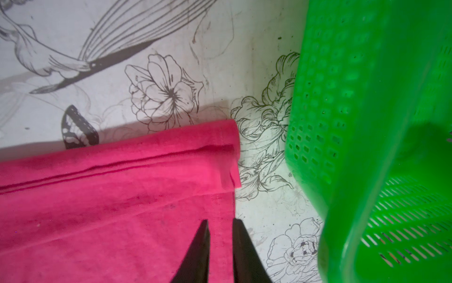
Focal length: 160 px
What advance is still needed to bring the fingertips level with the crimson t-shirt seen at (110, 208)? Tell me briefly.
2.8cm or so.

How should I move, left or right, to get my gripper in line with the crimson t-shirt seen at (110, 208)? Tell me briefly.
Left, as far as I can tell.

